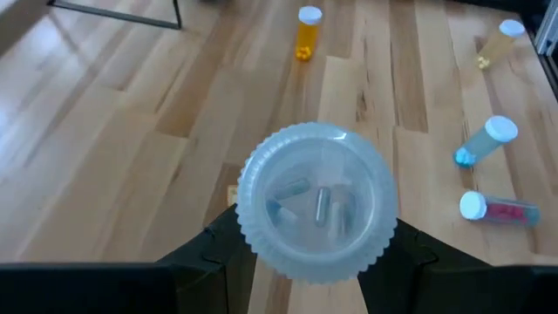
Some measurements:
If the arm carries something sideways from the yellow-orange bottle seen at (307, 31) to the pale bluish bottle seen at (497, 134), which direction does it move across the picture, left or right?
=> right
From the camera's view, does putting your hand on the left side of the pale bluish bottle seen at (497, 134) and pushing move the pale bluish bottle seen at (497, 134) toward the yellow-orange bottle seen at (307, 31)?
=> no
